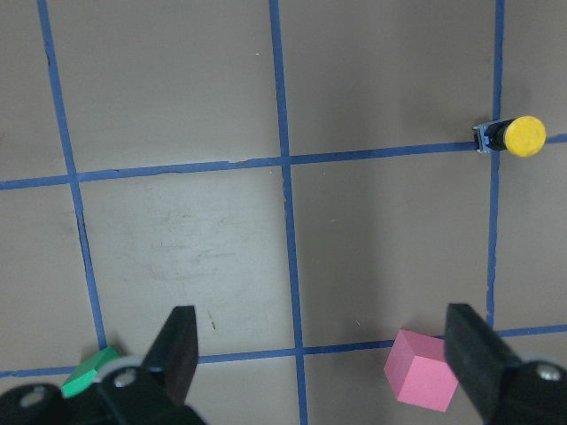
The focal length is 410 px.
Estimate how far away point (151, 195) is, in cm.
47.2
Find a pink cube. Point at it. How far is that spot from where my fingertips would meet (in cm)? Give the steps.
Where the fingertips would meet: pixel (320, 311), depth ≈ 15.9 cm
Pink cube: pixel (422, 380), depth ≈ 46.2 cm
Forward = object depth - fingertip depth = 46.2 - 15.9 = 30.3 cm
Right of the fingertips ≈ 13.5 cm
Down from the fingertips ≈ 15.1 cm
Distance = √(forward² + right² + down²) = √(30.3² + 13.5² + 15.1²) = 36.4 cm
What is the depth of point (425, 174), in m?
0.477
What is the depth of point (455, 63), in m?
0.452
